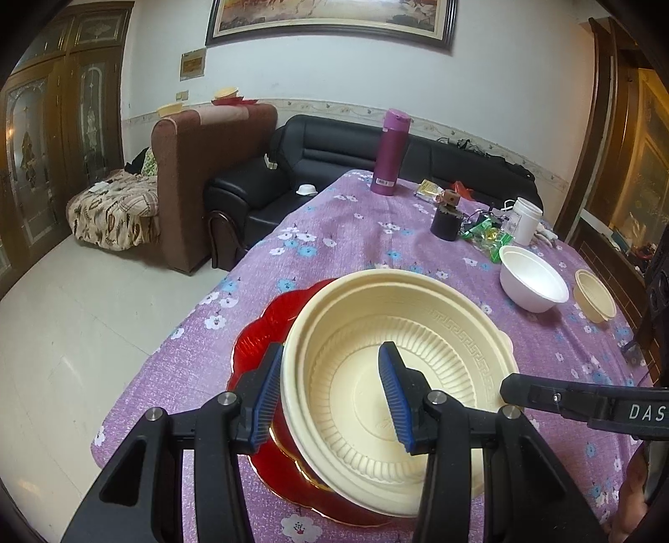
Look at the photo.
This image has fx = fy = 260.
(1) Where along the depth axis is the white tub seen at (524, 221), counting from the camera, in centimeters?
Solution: about 50.2 centimeters
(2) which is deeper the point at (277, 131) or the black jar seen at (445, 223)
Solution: the point at (277, 131)
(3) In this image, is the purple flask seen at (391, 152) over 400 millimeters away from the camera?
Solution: yes
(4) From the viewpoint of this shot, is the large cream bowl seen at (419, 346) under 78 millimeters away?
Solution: no
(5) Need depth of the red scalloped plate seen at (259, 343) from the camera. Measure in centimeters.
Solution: about 17.6 centimeters
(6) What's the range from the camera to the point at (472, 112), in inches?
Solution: about 50.5 inches
